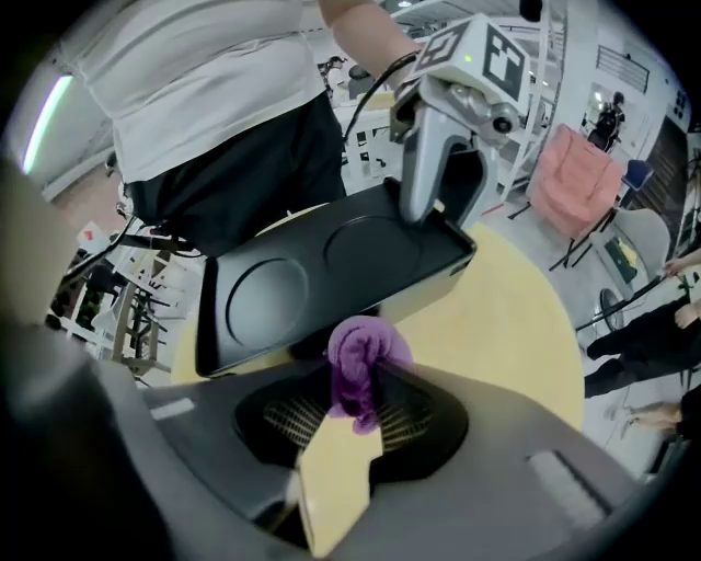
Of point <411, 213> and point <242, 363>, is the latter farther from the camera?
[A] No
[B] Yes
A
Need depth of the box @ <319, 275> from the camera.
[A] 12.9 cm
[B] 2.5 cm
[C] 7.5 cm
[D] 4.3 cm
A
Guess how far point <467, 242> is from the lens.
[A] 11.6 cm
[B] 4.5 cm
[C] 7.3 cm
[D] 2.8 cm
A
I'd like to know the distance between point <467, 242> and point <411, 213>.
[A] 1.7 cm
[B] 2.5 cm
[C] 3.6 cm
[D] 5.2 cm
D
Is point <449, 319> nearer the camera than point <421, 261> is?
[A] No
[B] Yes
A
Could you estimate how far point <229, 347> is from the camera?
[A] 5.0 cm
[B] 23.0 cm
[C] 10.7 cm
C
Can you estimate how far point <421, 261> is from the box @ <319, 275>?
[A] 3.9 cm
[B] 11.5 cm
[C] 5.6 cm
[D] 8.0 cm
D
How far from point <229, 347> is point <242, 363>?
2.0 cm.
